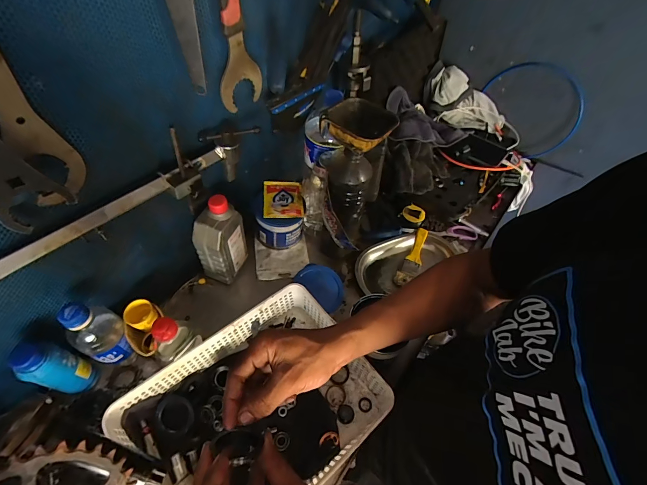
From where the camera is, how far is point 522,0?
2.021ft

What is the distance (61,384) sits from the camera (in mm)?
443

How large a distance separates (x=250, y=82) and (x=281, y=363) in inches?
15.80

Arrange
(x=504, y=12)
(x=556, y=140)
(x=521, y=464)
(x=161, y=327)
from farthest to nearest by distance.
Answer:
(x=556, y=140) → (x=504, y=12) → (x=161, y=327) → (x=521, y=464)

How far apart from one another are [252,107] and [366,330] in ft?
1.26

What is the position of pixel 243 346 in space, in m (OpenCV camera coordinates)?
(-0.138, 0.179, 0.550)

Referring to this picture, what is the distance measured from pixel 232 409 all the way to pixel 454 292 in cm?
29.0

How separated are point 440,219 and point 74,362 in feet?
2.36

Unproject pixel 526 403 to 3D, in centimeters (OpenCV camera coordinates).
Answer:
(13.5, 10.7, 21.1)

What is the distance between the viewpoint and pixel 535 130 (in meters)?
0.85

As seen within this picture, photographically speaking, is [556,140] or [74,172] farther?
[556,140]

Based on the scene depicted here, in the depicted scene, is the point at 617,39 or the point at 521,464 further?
the point at 617,39

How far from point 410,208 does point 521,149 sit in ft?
1.39

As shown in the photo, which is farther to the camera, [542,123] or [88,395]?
[542,123]

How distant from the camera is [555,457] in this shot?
0.19 metres

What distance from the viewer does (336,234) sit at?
58.4cm

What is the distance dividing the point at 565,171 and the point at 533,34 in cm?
36.1

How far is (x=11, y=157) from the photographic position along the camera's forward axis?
0.935ft

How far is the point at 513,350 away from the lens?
235 mm

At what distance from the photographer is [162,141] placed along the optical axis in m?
0.43

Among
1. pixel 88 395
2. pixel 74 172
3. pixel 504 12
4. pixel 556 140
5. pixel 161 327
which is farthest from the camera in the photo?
pixel 556 140

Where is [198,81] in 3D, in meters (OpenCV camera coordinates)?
(-0.160, -0.206, 0.408)

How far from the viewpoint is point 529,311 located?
0.23m
